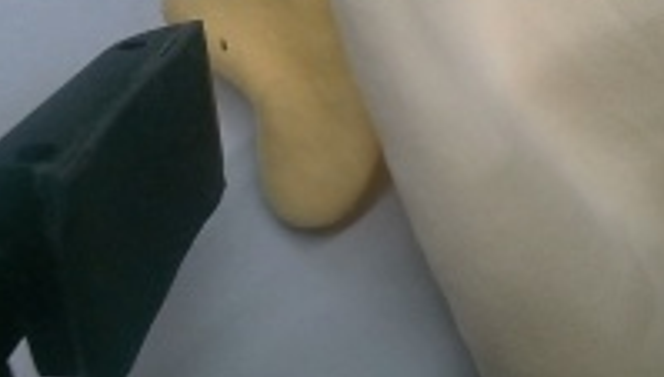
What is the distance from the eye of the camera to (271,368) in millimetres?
113

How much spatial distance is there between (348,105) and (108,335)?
2.13 inches

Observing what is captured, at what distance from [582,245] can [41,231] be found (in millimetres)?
75

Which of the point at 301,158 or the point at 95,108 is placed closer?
the point at 95,108

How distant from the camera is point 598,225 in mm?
110

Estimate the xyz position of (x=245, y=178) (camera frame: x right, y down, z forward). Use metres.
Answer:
(-0.014, -0.002, 0.121)

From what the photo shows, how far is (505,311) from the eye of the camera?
0.109 metres

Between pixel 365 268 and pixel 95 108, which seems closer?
pixel 95 108

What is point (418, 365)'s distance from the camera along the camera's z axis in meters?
0.113

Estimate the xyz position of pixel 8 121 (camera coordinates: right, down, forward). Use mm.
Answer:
(-52, -11, 124)

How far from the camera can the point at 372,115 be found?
117 millimetres

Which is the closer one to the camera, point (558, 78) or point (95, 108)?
point (95, 108)

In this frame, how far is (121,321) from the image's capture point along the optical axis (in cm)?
8.4

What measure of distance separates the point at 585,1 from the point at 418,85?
0.116 feet

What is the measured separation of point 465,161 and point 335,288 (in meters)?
0.029

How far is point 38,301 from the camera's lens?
0.076 metres

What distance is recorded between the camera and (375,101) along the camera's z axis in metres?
0.115

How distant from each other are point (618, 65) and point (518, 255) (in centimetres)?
3.8

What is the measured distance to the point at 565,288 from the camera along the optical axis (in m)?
0.107

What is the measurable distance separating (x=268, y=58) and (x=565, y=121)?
0.050 meters

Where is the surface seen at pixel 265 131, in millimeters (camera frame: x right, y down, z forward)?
(-10, -9, 119)
